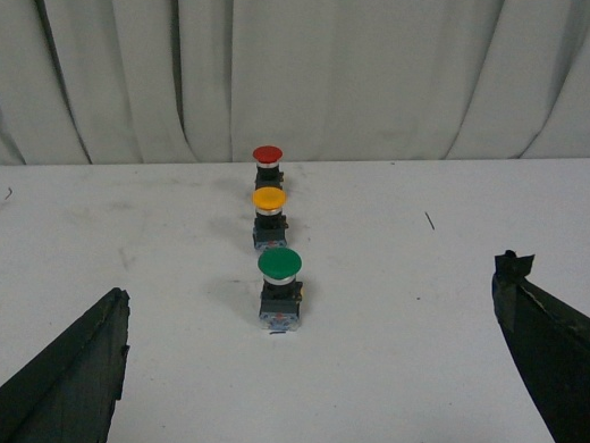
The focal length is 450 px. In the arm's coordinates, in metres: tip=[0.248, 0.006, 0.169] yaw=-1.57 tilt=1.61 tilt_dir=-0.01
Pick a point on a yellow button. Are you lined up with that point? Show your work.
Yellow button: at (269, 215)
Spot straight below the gripper: below the picture
Gap right in the picture ≈ 0.000 m
Gap up in the picture ≈ 0.340 m
Picture right, in the arm's axes = (cos(yaw), sin(yaw)) = (cos(-1.57), sin(-1.57)) = (0.001, -1.000)
Picture up, in the arm's axes = (-sin(yaw), cos(yaw)) = (1.000, 0.001)
Move = gap right * picture right + gap up * picture up = 0.000 * (0.001, -1.000) + 0.340 * (1.000, 0.001) = (0.340, 0.000) m
Target = tip + move = (0.248, 0.006) + (0.340, 0.000) = (0.588, 0.006) m
Distance to move = sqrt(0.340^2 + 0.000^2) = 0.340 m
Lined up (within 0.02 m)? 0.340 >= 0.02, so no
